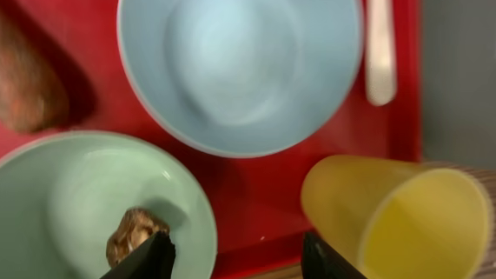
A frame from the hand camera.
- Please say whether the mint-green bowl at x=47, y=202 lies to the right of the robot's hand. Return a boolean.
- False
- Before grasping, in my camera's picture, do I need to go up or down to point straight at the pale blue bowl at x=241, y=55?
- Up
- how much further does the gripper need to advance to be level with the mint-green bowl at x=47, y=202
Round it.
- 6cm
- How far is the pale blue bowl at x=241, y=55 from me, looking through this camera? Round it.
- 18cm
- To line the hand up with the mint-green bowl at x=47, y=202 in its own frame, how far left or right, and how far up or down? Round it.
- Left: 11cm / down: 3cm
